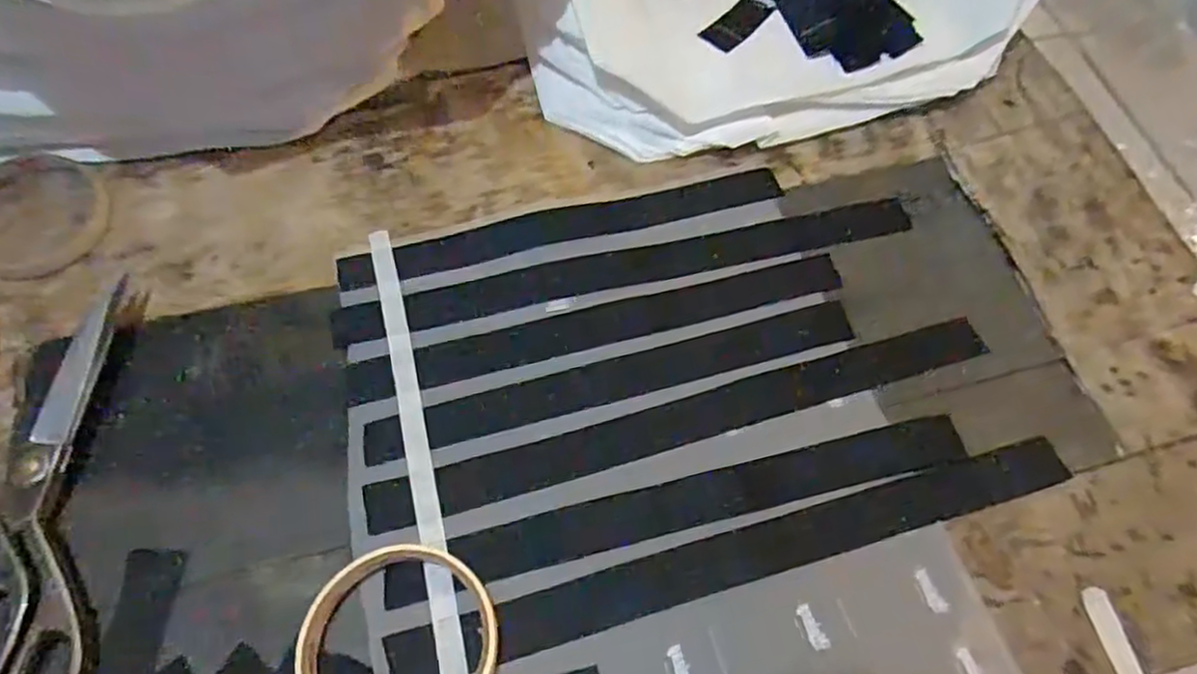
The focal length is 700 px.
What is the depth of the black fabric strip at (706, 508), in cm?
34.8
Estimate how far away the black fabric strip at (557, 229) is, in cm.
43.6
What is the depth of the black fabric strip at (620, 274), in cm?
42.0
